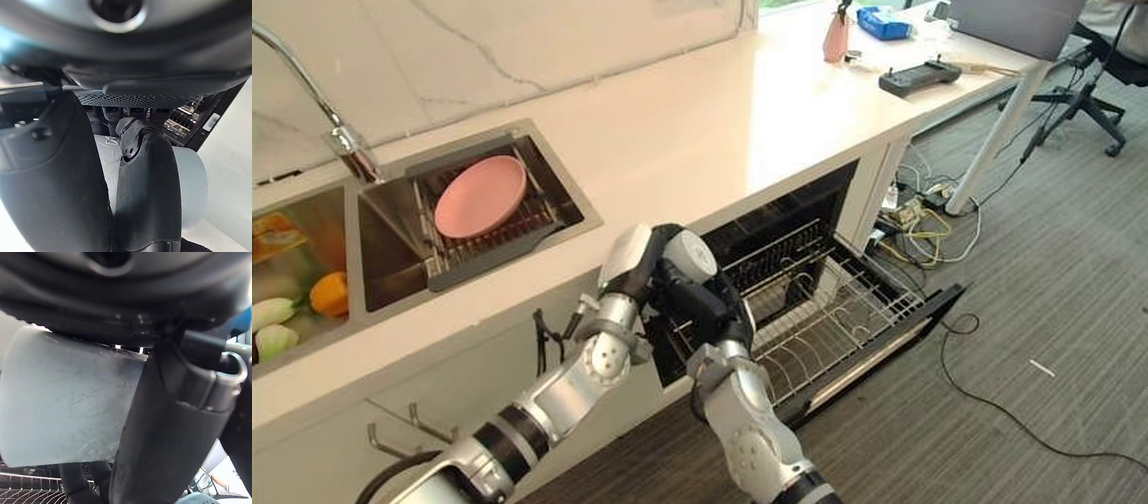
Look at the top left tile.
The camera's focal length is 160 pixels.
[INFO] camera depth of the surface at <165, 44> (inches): 2
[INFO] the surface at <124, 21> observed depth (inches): 2
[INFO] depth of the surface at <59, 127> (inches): 2
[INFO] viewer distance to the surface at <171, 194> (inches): 3
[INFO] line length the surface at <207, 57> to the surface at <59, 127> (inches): 2
